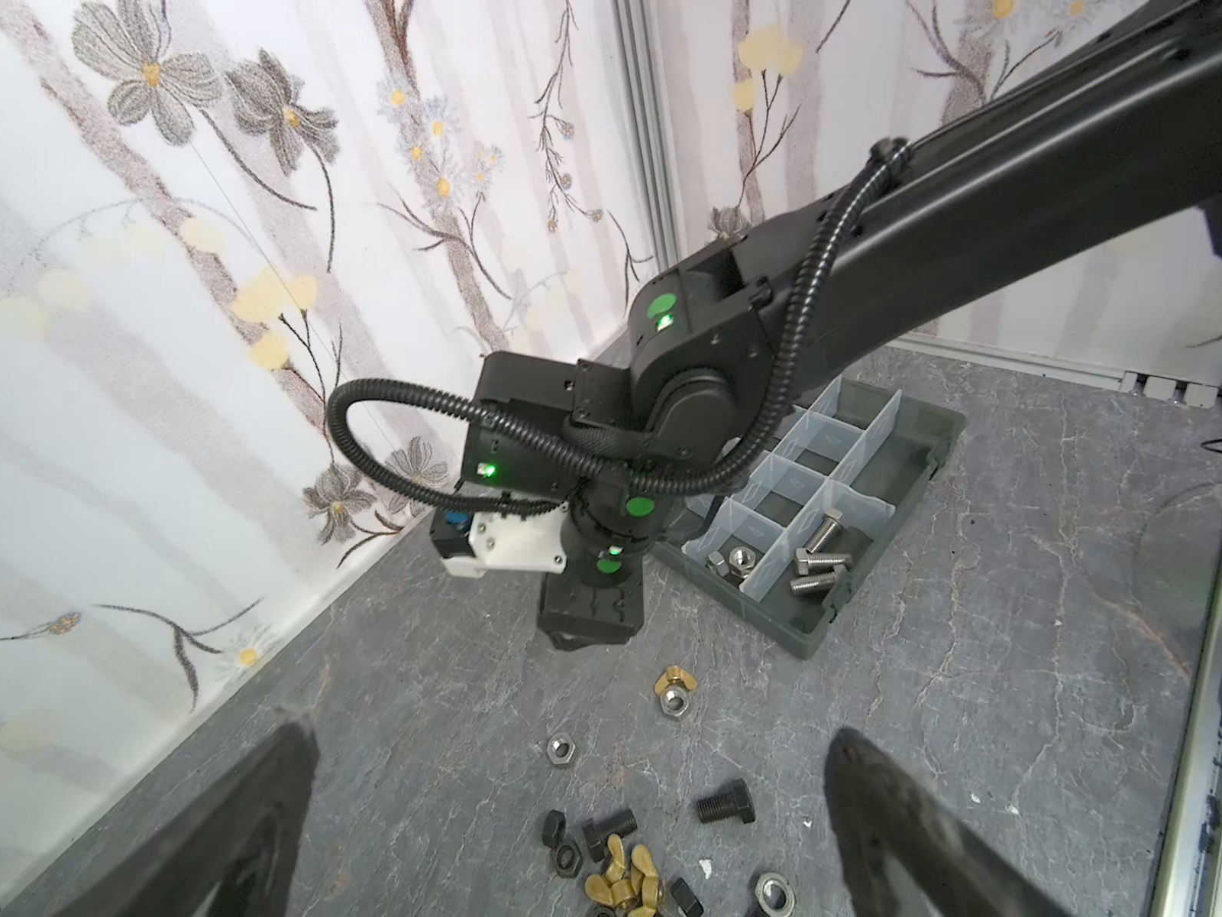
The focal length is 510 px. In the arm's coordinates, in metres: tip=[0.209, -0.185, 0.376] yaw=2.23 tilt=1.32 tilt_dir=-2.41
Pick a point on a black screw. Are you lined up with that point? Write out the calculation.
Black screw: pixel (732, 804)
Where the gripper would land if it went straight down: below the image
Offset right in the image ≈ 0.032 m
Offset up in the image ≈ 0.083 m
Image right, in the arm's axes = (cos(yaw), sin(yaw)) = (cos(2.23), sin(2.23)) = (-0.612, 0.790)
Image up, in the arm's axes = (-sin(yaw), cos(yaw)) = (-0.790, -0.612)
Move = offset right × image right + offset up × image up = 0.032 × (-0.612, 0.790) + 0.083 × (-0.790, -0.612) = (-0.085, -0.026) m
New position = tip + move = (0.209, -0.185) + (-0.085, -0.026) = (0.124, -0.211) m
Length of the move = √((-0.085)² + (-0.026)²) = 0.089 m
Lined up (within 0.02 m)? 0.089 ≥ 0.02, so no
